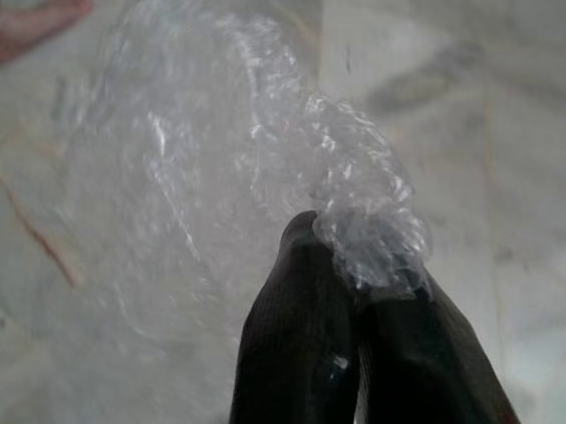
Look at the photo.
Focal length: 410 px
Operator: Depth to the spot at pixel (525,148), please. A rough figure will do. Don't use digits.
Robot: eighty-four centimetres
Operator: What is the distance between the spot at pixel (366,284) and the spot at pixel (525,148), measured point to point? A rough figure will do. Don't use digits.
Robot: ninety-three centimetres
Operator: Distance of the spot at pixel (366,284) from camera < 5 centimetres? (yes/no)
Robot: no
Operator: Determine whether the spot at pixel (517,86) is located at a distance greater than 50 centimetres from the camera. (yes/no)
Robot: yes
